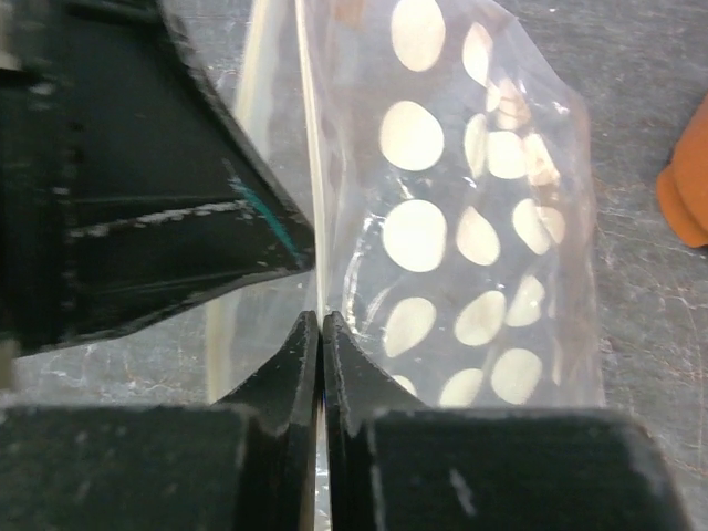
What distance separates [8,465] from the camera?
0.030 metres

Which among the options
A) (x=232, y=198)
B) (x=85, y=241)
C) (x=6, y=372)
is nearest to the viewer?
(x=6, y=372)

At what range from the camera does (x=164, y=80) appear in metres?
0.096

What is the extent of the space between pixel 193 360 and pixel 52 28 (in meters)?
0.247

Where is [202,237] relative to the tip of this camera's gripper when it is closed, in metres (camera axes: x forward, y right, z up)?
(-0.033, -0.027, 0.024)

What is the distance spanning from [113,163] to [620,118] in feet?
1.446

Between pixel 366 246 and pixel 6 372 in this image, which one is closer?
pixel 6 372

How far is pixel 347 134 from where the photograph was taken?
0.173 metres

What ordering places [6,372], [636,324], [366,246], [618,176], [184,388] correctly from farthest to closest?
[618,176] > [636,324] > [184,388] > [366,246] > [6,372]

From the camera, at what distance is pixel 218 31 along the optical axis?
40.1 cm

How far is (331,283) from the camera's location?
173 mm

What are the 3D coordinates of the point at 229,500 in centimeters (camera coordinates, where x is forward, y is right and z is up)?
(3.1, -0.8, -1.6)

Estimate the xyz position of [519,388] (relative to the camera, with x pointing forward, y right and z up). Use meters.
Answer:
(0.202, 0.068, -0.051)

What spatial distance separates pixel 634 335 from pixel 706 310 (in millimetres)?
63

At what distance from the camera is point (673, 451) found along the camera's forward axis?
30.9 cm

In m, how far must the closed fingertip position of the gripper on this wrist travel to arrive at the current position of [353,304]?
0.027

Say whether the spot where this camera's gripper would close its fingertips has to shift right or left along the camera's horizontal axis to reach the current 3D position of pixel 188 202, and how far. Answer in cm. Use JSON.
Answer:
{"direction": "left", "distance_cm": 2.8}

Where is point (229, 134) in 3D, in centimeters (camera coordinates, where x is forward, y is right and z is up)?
(10.9, -2.9, 3.0)

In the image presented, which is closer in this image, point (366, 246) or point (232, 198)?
point (232, 198)

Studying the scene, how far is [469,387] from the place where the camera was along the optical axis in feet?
0.625

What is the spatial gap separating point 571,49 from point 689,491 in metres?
0.367

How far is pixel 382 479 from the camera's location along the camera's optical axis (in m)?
0.032

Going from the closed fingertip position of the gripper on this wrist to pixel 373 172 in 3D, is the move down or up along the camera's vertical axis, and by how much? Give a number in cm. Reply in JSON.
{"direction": "up", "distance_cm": 5.2}

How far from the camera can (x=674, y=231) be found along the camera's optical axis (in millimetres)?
378

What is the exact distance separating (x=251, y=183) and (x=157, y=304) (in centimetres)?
3.8

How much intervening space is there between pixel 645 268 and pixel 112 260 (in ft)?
1.226

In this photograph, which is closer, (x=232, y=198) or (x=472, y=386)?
(x=232, y=198)
